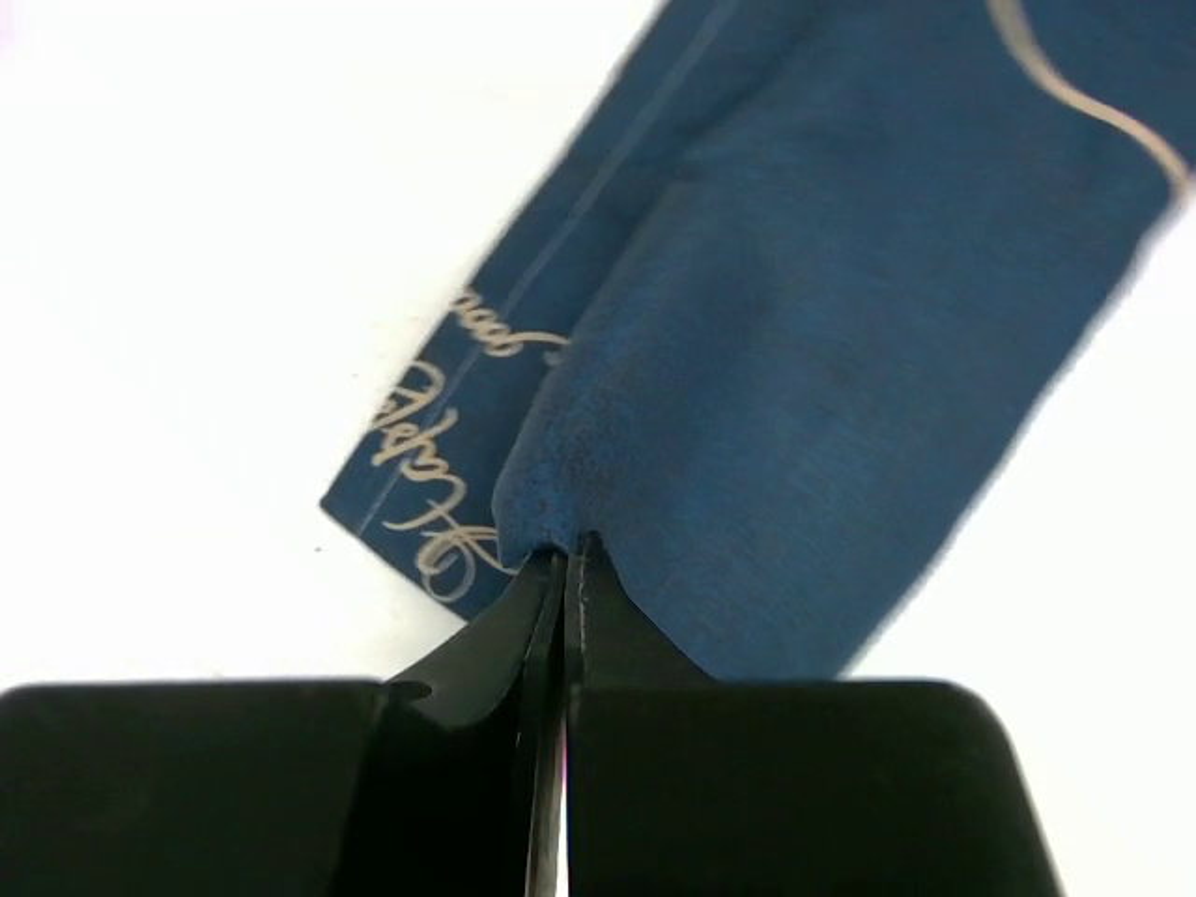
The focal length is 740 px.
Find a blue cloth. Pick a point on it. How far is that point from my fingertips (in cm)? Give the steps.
Where the fingertips would meet: pixel (575, 549), depth ~ 14.9 cm
Blue cloth: pixel (825, 243), depth ~ 24.9 cm
Forward = object depth - fingertip depth = 24.9 - 14.9 = 10.0 cm
Right of the fingertips ~ 8.1 cm
Down from the fingertips ~ -9.0 cm
Total distance = sqrt(forward**2 + right**2 + down**2) = sqrt(10.0**2 + 8.1**2 + (-9.0)**2) = 15.7 cm
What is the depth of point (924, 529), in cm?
24.2
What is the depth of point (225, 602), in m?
0.26
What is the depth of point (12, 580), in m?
0.26
